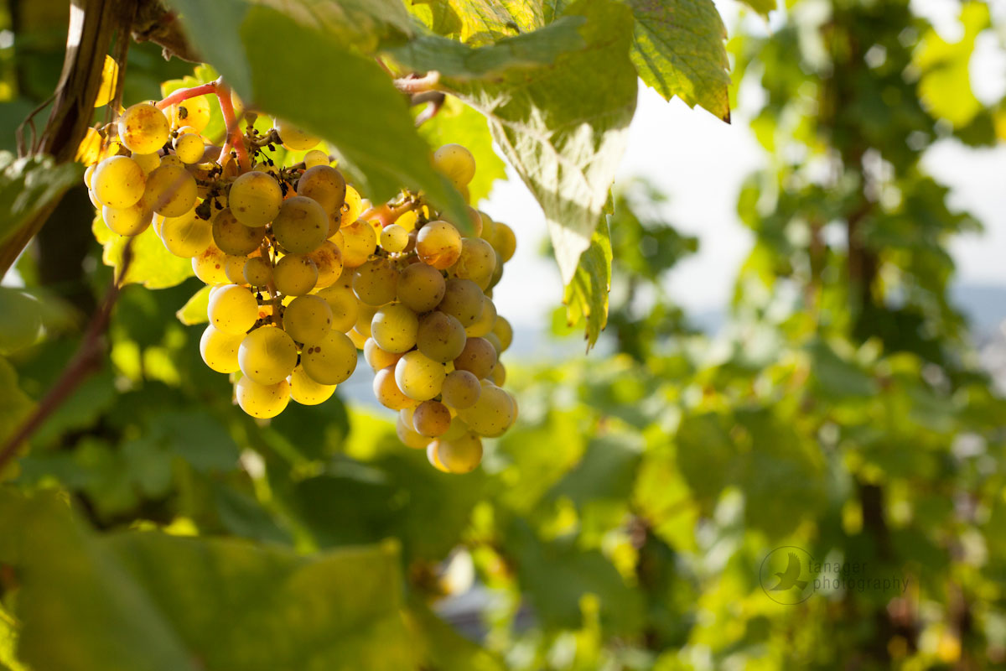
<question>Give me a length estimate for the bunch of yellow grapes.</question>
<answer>13.1 centimeters</answer>
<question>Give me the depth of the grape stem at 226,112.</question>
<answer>27.8 centimeters</answer>
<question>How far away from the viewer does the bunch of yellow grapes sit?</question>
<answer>28.7 centimeters</answer>
